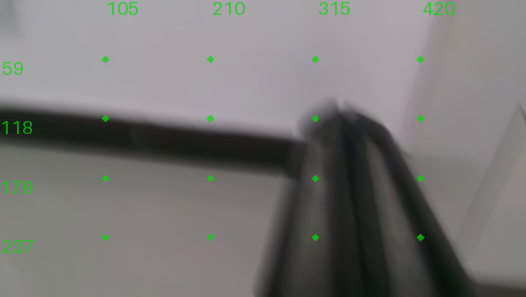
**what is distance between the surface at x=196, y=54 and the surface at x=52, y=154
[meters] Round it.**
0.23

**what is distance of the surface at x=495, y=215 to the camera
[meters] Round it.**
0.49

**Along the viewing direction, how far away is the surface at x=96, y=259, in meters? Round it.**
0.65

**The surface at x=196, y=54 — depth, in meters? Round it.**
0.66

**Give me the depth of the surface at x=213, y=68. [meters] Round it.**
0.67

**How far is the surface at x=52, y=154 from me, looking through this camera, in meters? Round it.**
0.73

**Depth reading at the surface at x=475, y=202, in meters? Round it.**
0.49

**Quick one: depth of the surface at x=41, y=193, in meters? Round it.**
0.70

